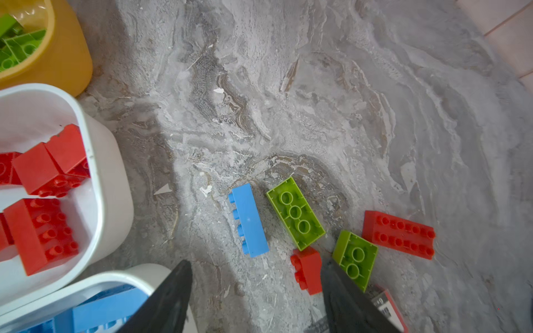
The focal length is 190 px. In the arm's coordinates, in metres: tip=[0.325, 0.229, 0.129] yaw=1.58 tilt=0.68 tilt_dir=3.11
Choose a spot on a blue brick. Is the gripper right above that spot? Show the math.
Blue brick: at (248, 221)
Going straight down, the gripper lands at: (248, 239)
Error right in the image ≈ -0.001 m
Error up in the image ≈ 0.016 m
Image right, in the arm's axes = (cos(yaw), sin(yaw)) = (cos(1.58), sin(1.58)) = (-0.009, 1.000)
Image up, in the arm's axes = (-sin(yaw), cos(yaw)) = (-1.000, -0.009)
Move = error right * image right + error up * image up = -0.001 * (-0.009, 1.000) + 0.016 * (-1.000, -0.009) = (-0.016, -0.001) m
Goal = tip + move = (0.325, 0.229) + (-0.016, -0.001) = (0.309, 0.228) m
Length of the move = sqrt((-0.016)^2 + (-0.001)^2) = 0.016 m
Lined up (within 0.02 m)? 0.016 < 0.02, so yes
